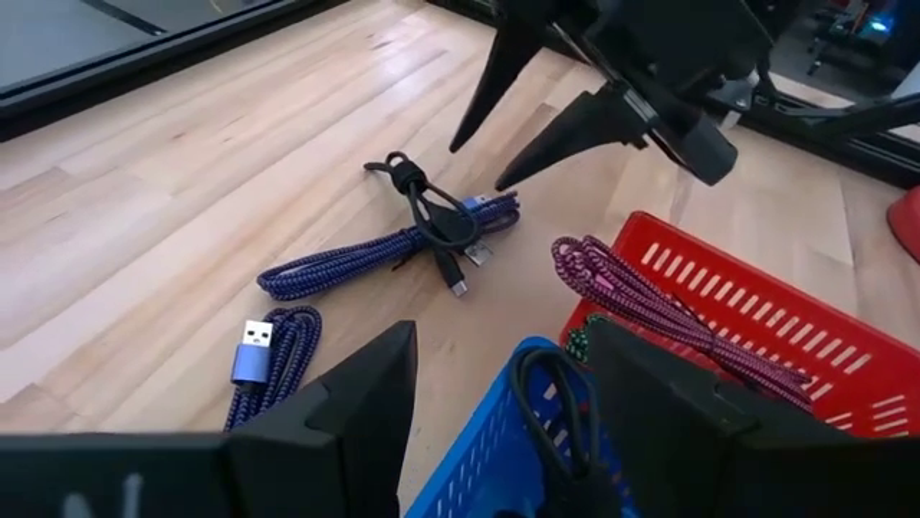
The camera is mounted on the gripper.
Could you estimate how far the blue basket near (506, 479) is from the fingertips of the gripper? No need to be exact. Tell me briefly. About 5 inches.
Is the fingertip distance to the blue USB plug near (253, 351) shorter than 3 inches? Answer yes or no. no
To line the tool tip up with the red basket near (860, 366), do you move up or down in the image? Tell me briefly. Down from the camera's view.
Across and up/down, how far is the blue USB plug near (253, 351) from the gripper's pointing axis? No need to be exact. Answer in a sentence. Shift 4 inches to the left and 2 inches down.
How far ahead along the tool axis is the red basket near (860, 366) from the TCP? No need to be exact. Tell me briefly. Approximately 4 inches.
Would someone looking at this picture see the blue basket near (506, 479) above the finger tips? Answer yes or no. No.
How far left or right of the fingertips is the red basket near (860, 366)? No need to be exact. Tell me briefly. Close to 7 inches to the right.
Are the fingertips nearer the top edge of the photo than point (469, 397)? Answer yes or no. Yes.
